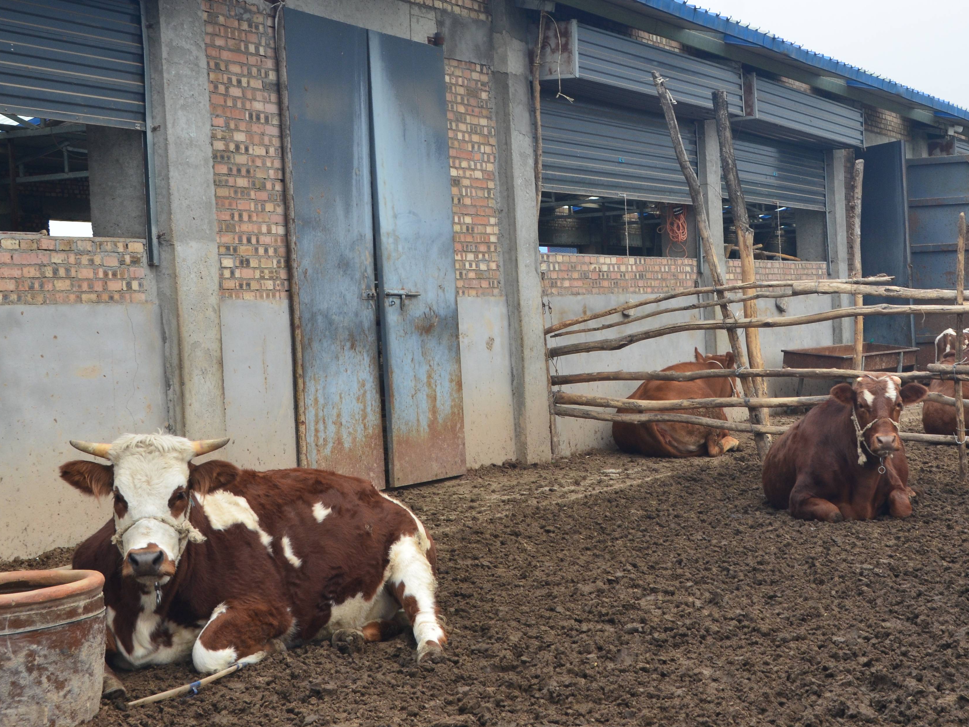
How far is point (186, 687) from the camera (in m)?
3.367
